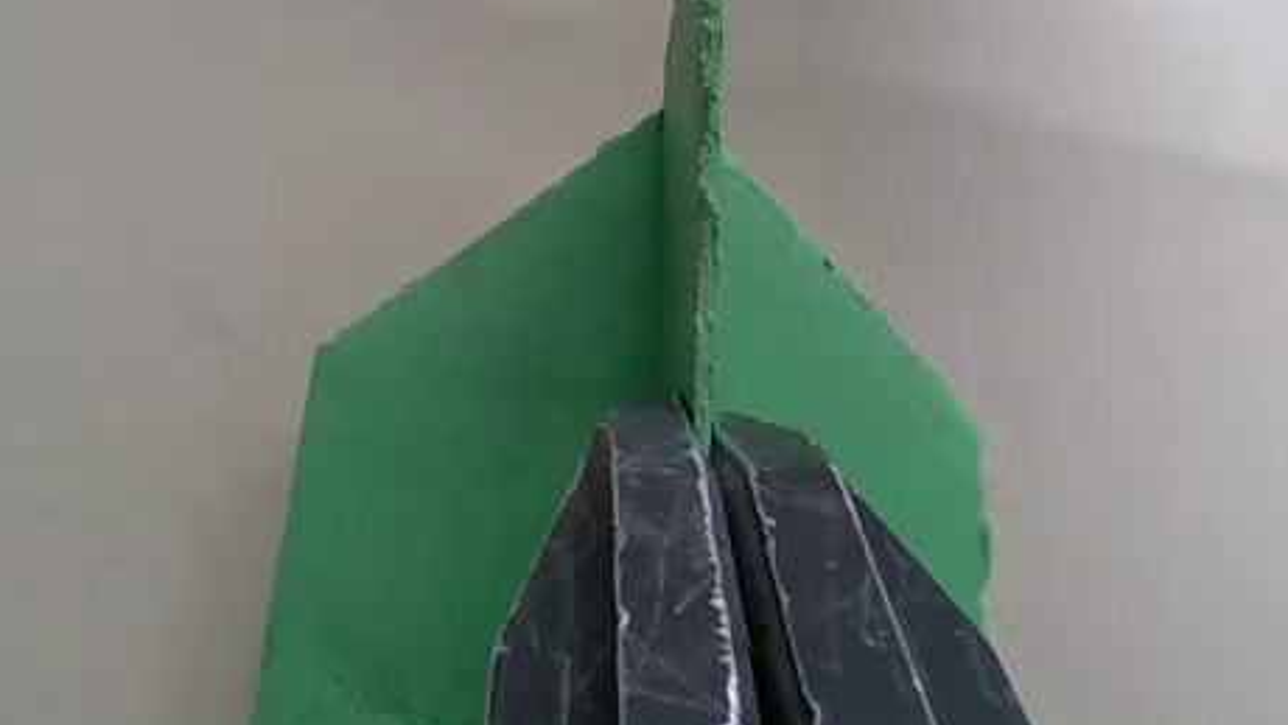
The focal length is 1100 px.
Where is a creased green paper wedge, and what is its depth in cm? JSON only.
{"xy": [410, 561], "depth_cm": 11.2}
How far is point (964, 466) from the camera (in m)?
0.135
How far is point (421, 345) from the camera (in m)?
0.123
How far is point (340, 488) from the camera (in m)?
0.116
